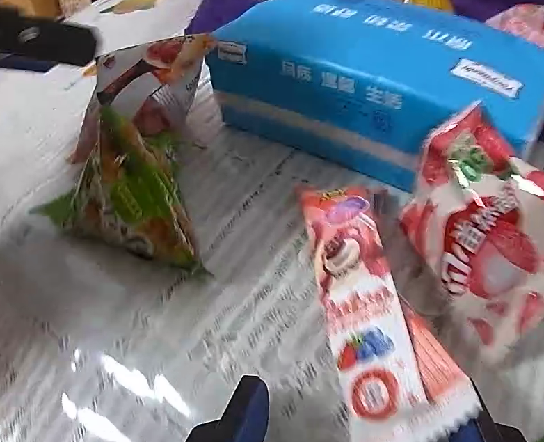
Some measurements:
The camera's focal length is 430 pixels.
Point (13, 361) sits 6 inches from the camera.
From point (13, 361) to point (264, 229) it is 5 inches.
Measured from the camera, the closer of point (415, 332) and point (163, 1) is point (415, 332).
The camera sees point (445, 89) at a depth of 6 inches.
From where the picture was taken, point (462, 296) is about 5 inches away.
From the lens, point (185, 351) is about 6 inches away.
The distance from the camera to point (264, 229) comes out to 7 inches.
